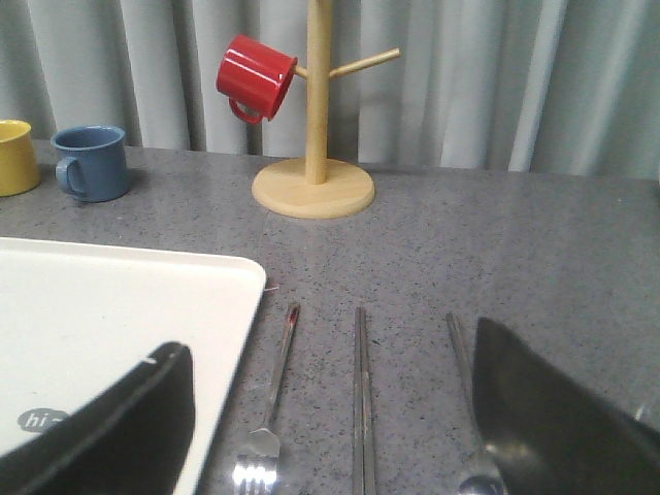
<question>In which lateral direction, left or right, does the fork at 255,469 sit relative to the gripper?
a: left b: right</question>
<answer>a: left</answer>
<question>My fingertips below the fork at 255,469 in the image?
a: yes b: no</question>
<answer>b: no</answer>
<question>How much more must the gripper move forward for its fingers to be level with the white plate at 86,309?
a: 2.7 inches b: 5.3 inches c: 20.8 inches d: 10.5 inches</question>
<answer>d: 10.5 inches</answer>
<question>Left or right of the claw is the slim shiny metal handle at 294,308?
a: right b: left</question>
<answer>b: left</answer>
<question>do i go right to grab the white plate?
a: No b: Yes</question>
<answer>a: No</answer>
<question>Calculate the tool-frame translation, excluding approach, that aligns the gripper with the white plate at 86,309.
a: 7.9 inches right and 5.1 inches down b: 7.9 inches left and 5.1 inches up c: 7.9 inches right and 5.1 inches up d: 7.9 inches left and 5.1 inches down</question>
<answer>d: 7.9 inches left and 5.1 inches down</answer>
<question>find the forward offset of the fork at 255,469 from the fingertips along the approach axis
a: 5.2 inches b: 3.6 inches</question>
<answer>a: 5.2 inches</answer>
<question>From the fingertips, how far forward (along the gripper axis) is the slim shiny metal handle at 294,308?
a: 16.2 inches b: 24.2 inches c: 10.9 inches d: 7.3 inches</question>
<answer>c: 10.9 inches</answer>
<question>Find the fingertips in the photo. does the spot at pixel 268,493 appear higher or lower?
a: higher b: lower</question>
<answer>b: lower</answer>
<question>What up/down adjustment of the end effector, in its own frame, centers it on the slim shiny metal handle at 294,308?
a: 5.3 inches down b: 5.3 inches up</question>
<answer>a: 5.3 inches down</answer>
